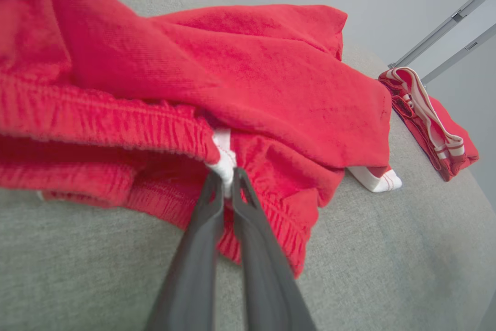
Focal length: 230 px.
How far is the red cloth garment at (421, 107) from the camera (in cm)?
32.3
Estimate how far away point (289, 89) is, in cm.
14.9
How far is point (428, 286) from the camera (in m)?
0.19
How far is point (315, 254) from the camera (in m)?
0.15
